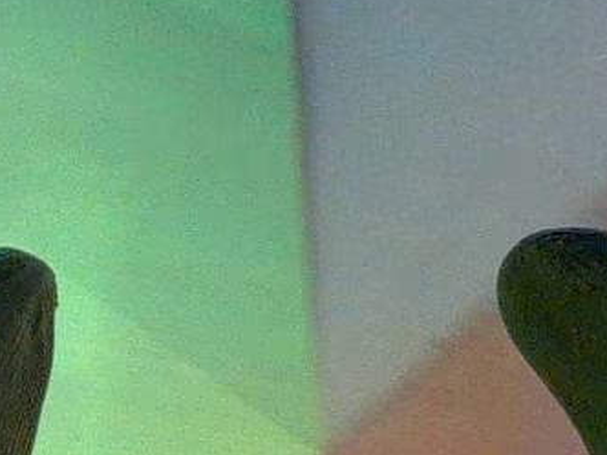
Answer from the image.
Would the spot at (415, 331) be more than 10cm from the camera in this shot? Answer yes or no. Yes
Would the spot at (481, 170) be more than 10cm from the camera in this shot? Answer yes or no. Yes
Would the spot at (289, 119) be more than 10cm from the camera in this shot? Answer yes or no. Yes
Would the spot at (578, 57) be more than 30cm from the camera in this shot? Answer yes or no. No
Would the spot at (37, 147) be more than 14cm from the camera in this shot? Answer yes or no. Yes
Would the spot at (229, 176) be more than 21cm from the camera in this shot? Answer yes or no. Yes
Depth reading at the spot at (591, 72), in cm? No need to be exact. 16cm or so.
